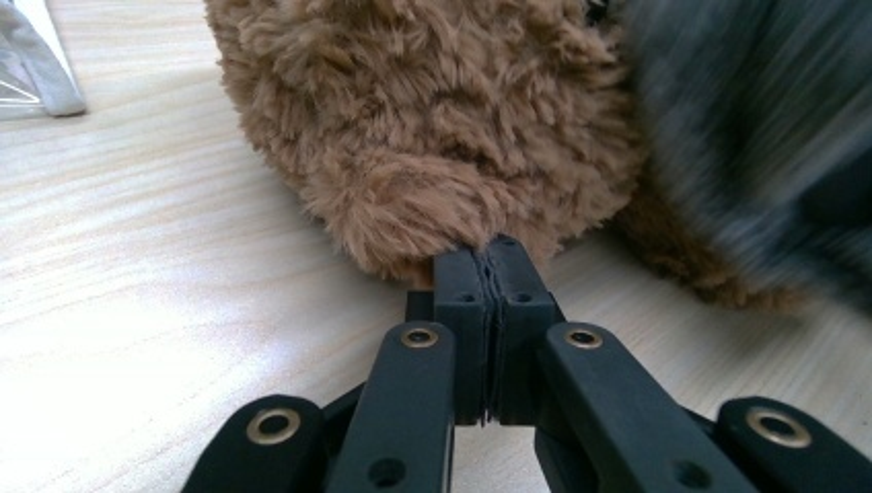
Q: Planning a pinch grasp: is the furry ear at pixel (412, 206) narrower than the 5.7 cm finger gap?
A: Yes
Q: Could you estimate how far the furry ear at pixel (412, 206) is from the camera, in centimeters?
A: Approximately 9.3 cm
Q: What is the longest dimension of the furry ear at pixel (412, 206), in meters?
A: Approximately 0.048 m
